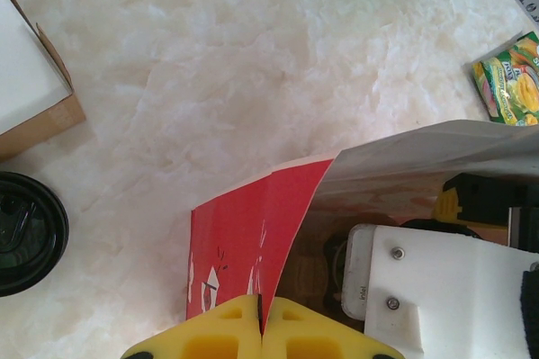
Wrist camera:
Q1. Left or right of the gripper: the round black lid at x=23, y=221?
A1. left

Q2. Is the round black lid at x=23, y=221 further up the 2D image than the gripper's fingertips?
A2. yes

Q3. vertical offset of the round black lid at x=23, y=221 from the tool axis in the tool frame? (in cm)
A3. down by 6.8 centimeters

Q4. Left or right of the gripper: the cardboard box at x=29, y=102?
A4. left

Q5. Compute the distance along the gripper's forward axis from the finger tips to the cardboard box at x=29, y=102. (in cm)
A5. 18.8 centimeters

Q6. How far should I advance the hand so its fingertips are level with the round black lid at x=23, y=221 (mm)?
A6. 155 millimeters

